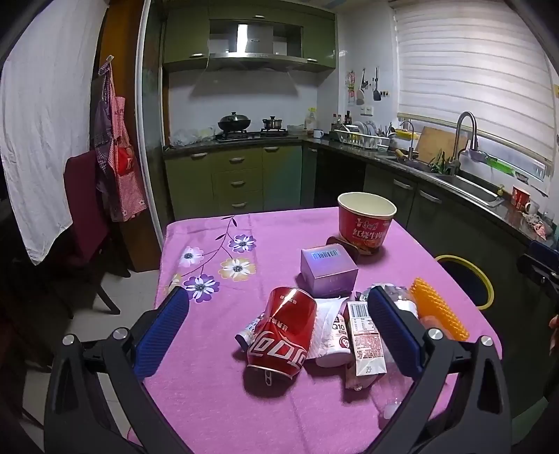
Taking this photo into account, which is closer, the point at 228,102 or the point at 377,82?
the point at 377,82

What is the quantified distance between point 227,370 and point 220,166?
69.21 inches

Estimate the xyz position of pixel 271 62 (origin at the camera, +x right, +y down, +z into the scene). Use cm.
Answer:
(-5.7, -159.0, 160.3)

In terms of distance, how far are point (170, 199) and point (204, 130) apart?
2.554 ft

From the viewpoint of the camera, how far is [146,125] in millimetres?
1114

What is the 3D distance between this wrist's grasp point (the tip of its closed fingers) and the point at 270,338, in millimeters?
114

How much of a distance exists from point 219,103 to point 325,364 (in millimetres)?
2356

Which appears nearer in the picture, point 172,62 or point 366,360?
point 366,360

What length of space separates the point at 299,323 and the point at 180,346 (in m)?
0.177

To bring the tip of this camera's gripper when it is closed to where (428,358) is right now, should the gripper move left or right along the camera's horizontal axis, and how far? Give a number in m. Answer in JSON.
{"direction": "right", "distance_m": 0.055}

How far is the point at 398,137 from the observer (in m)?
1.437

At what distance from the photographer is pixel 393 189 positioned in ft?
3.400

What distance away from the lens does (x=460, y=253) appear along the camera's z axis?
27.05 inches

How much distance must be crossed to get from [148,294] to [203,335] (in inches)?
49.62

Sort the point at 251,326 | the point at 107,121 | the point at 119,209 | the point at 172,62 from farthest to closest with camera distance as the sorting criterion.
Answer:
the point at 172,62 > the point at 119,209 > the point at 107,121 > the point at 251,326

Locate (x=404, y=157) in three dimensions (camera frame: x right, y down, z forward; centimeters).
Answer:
(86.1, -48.8, 122.1)

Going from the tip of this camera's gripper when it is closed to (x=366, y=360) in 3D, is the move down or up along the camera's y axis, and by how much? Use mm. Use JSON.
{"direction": "down", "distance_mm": 113}

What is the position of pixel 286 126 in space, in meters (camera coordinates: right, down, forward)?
(0.105, -1.193, 2.294)

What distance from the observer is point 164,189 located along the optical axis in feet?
5.337

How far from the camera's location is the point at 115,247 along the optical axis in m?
1.290

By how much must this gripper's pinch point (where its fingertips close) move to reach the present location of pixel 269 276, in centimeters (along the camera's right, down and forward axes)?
(-1.4, 5.3, 26.7)

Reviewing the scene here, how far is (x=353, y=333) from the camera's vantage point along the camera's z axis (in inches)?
9.05

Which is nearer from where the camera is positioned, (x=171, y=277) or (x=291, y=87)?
(x=171, y=277)

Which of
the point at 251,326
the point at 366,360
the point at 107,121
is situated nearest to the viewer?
the point at 366,360

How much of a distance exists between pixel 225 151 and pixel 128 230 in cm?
102.6

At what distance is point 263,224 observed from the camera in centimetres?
54.5

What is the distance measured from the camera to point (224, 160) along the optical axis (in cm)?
175.7
